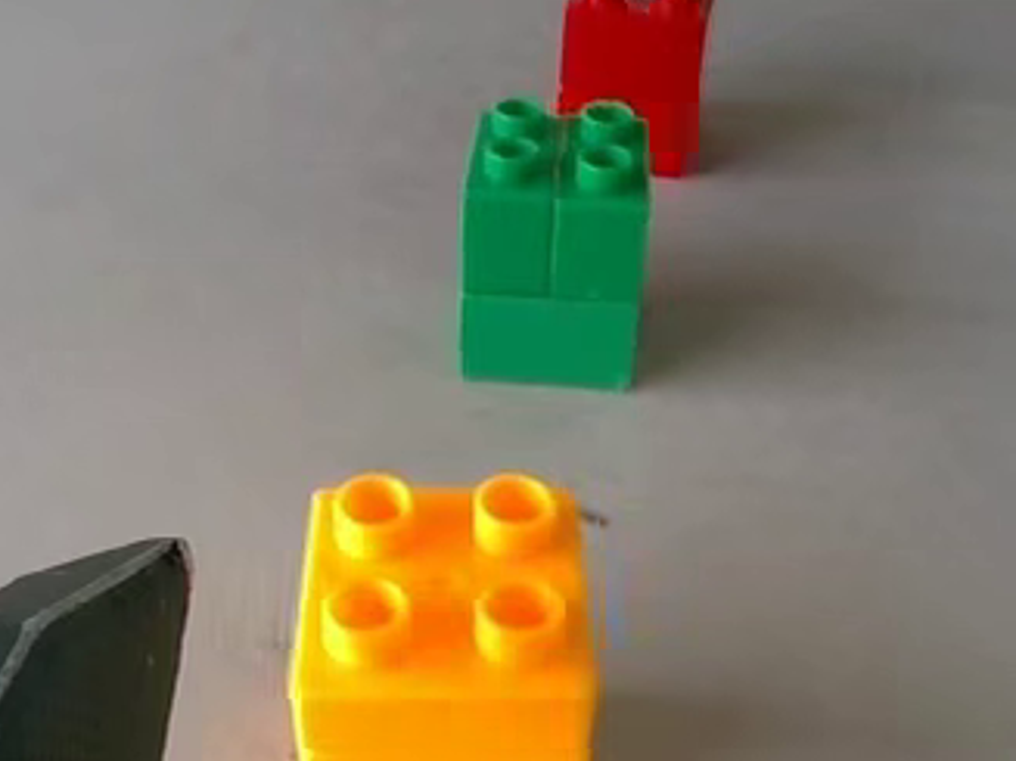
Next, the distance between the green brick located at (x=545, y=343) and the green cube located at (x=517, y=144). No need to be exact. That's roughly 3 cm.
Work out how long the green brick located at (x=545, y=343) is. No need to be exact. Probably 3 cm.
